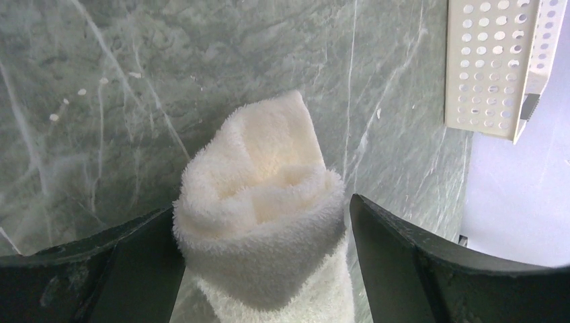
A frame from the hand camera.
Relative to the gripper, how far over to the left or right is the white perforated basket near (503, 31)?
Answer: right: 23.2 cm
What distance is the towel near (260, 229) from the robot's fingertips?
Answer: approximately 4.2 cm
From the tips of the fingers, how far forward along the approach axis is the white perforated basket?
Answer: approximately 21.6 cm
